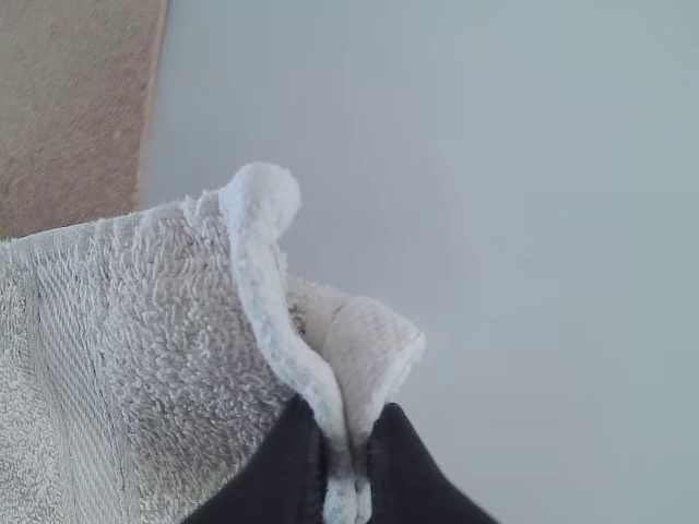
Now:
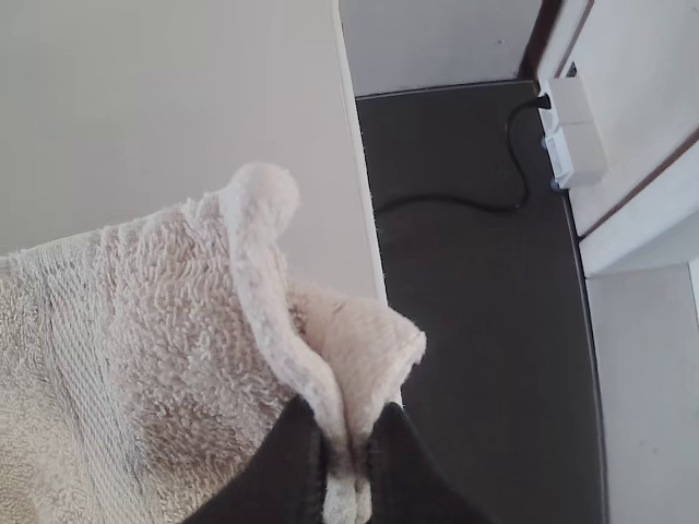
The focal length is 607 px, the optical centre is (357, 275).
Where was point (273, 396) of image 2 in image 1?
moved
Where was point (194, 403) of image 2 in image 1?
moved
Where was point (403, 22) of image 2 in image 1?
out of view
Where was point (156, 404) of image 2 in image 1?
moved
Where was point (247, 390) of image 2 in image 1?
moved
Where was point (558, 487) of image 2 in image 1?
out of view
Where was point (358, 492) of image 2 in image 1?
moved
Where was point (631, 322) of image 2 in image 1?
out of view
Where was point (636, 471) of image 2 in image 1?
out of view
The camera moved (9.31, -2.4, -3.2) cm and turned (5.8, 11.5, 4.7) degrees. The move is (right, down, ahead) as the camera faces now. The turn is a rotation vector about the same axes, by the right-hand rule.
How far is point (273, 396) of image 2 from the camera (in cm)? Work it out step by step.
Match in image 1: it moved, so can't triangulate
Depth ≈ 11.5 cm
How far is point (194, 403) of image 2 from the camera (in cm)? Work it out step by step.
Match in image 1: it moved, so can't triangulate
Depth ≈ 12.1 cm
